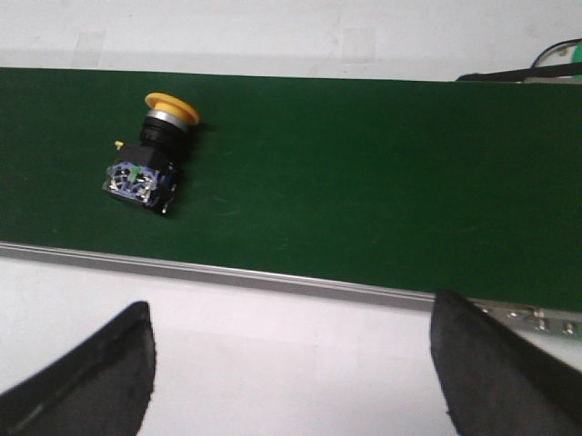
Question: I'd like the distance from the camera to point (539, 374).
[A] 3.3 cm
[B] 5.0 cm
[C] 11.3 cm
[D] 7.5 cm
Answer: D

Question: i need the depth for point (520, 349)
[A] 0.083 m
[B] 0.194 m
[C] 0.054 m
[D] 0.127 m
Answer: A

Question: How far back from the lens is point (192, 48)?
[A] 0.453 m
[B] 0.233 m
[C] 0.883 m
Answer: A

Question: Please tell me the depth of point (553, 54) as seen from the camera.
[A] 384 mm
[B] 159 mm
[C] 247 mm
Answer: A

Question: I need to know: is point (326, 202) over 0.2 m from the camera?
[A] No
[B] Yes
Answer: B

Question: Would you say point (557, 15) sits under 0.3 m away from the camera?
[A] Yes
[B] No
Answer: B

